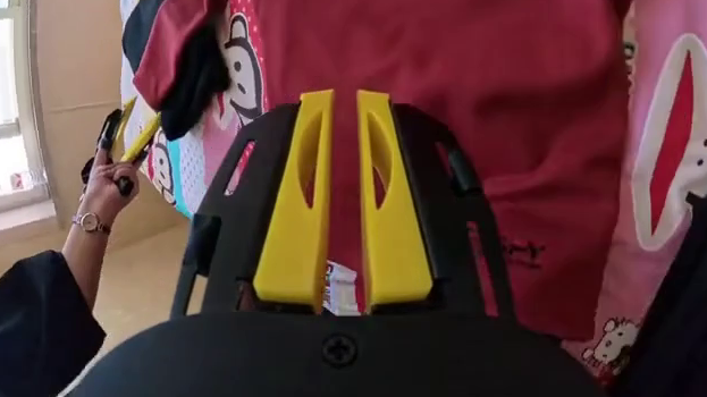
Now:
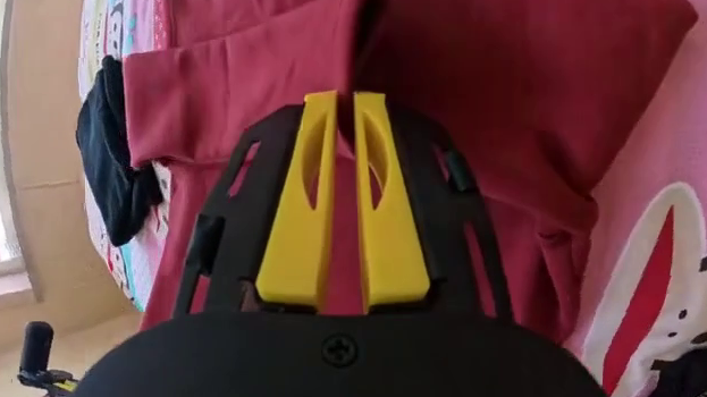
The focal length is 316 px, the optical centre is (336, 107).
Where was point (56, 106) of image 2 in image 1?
[87, 28]
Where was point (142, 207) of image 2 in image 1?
[204, 96]
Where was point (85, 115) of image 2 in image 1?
[136, 19]
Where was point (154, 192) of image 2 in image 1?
[220, 79]
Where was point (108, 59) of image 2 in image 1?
out of view
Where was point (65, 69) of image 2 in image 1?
out of view
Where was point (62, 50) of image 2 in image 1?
out of view
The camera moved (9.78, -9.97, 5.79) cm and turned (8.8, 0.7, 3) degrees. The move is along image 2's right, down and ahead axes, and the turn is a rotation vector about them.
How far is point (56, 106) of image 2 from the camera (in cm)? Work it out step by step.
Match in image 1: (87, 28)
Lens distortion: too large to triangulate
Estimated depth ≈ 97.5 cm
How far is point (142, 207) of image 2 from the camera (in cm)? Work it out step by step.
Match in image 1: (204, 96)
Lens distortion: too large to triangulate
Estimated depth ≈ 48.1 cm
